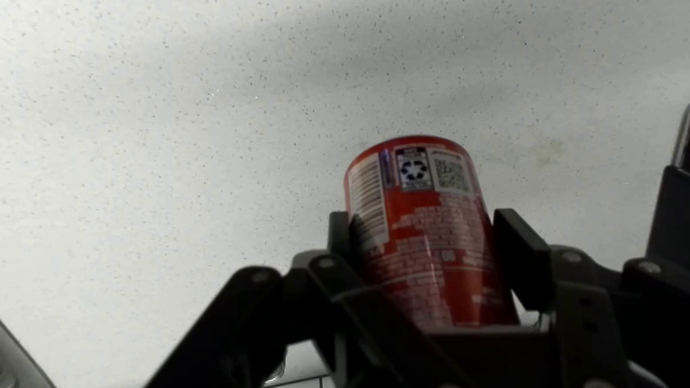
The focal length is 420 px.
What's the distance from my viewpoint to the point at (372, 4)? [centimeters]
43
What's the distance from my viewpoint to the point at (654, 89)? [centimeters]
51
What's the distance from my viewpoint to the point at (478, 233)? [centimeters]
14
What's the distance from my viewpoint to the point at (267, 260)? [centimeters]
58
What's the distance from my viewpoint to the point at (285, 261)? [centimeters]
58
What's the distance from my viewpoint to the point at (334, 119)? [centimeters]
49
